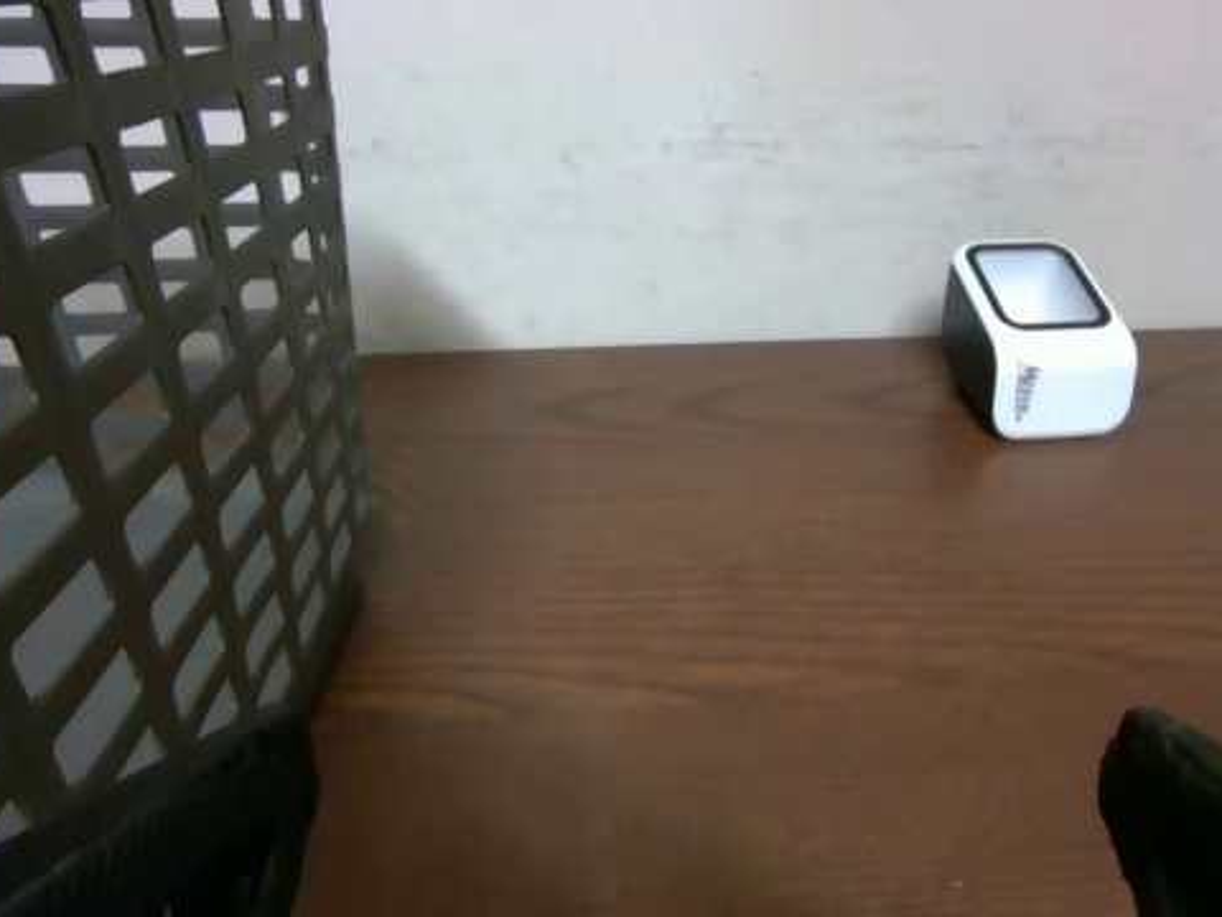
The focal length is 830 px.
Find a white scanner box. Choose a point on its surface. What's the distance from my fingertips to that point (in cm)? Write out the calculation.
Where the fingertips would meet: at (696, 752), depth ≈ 9.5 cm
White scanner box: at (1039, 342), depth ≈ 47.8 cm
Ahead = object depth − fingertip depth = 47.8 − 9.5 = 38.3 cm
Right of the fingertips ≈ 19.5 cm
Down from the fingertips ≈ -10.2 cm
Straight-line distance = √(ahead² + right² + down²) = √(38.3² + 19.5² + (-10.2)²) = 44.2 cm
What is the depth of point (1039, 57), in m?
0.538
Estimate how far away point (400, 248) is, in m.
0.563
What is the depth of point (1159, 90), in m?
0.557
